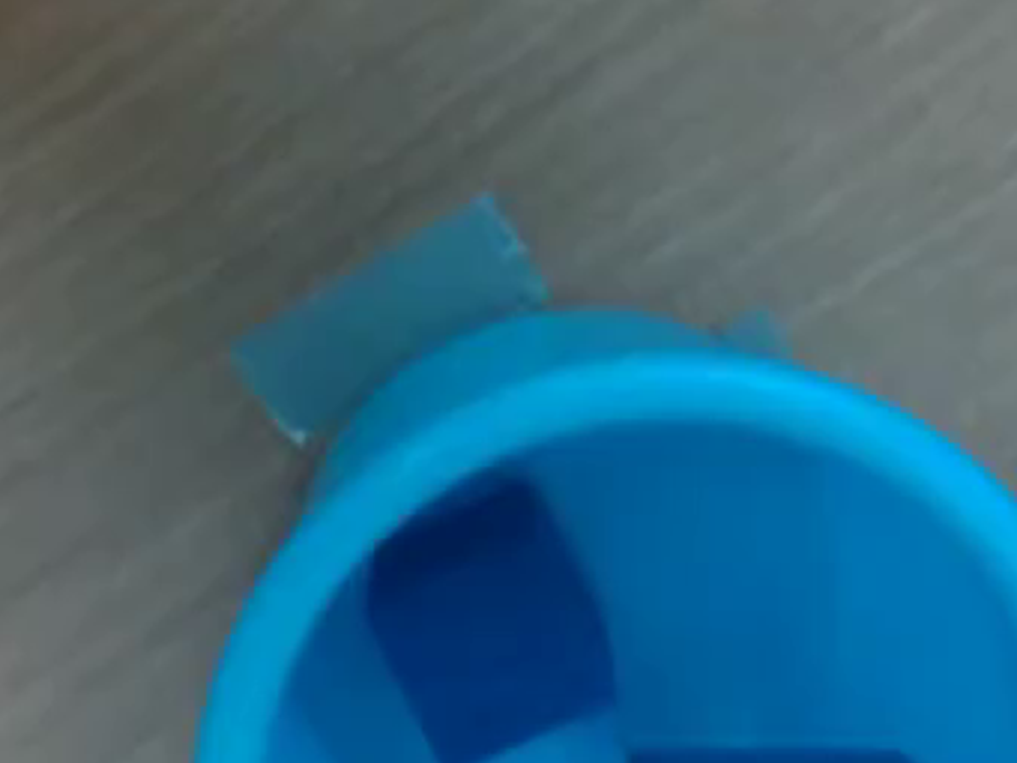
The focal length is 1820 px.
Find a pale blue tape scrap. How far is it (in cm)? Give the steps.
Location: (465, 273)
Endpoints: (259, 398), (522, 243)
Size in pixels = √((522 - 259)² + (398 - 243)²) = 305 px
Physical size ≈ 4.4 cm
Depth = focal length · physical size / size in pixels = 1820 · 4.4 / 305 = 26.3 cm
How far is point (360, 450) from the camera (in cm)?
21.4
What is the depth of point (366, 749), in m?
0.252
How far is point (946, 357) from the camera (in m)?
0.266
